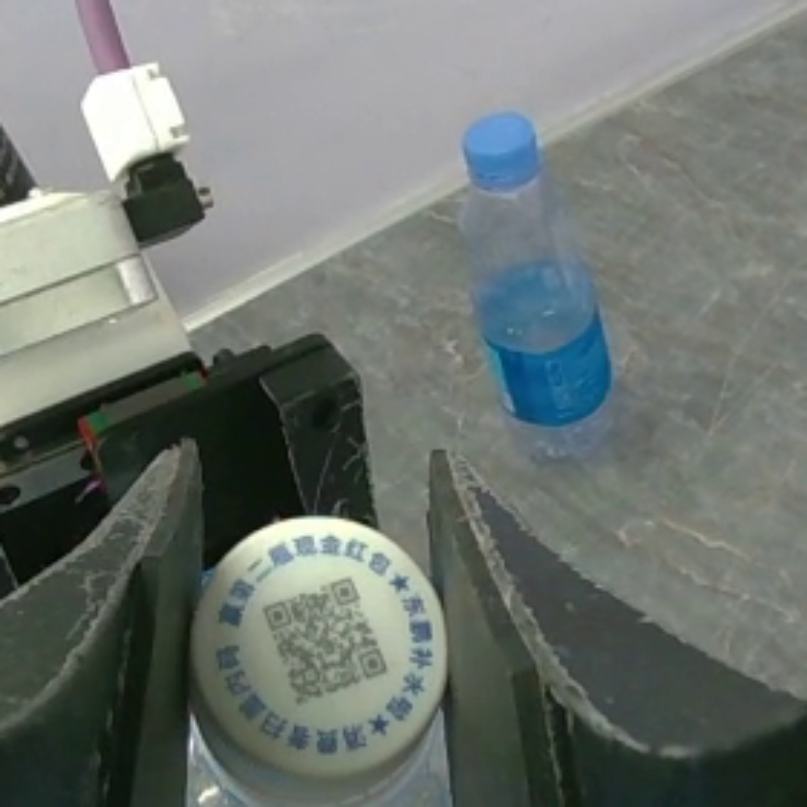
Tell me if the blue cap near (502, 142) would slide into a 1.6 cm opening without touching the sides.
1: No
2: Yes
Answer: 1: No
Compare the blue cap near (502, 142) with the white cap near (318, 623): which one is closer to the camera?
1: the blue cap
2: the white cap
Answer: 2: the white cap
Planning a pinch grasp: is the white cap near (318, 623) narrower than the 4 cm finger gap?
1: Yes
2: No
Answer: 1: Yes
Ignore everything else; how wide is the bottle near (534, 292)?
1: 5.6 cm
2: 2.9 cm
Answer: 1: 5.6 cm
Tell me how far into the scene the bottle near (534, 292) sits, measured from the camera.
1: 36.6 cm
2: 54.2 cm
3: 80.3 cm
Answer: 2: 54.2 cm
